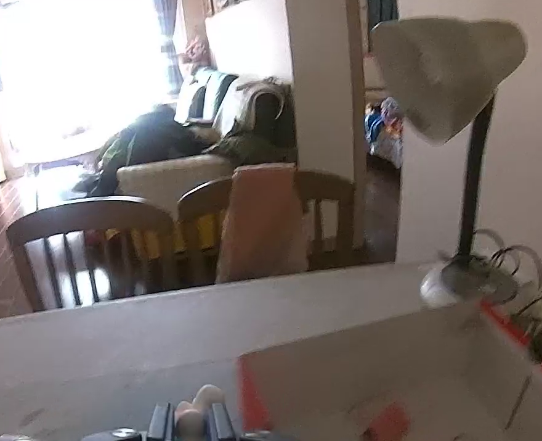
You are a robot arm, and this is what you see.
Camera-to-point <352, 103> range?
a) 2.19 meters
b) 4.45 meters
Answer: a
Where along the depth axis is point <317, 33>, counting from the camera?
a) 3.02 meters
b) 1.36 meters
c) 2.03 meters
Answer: c
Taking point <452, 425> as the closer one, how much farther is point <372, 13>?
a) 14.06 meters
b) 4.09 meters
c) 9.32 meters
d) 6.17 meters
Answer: b
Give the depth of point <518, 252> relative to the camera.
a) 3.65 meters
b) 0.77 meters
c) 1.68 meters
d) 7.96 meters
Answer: b
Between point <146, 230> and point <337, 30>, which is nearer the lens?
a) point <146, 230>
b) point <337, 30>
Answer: a
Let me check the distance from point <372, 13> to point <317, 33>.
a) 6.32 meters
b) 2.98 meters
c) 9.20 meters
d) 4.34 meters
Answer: b
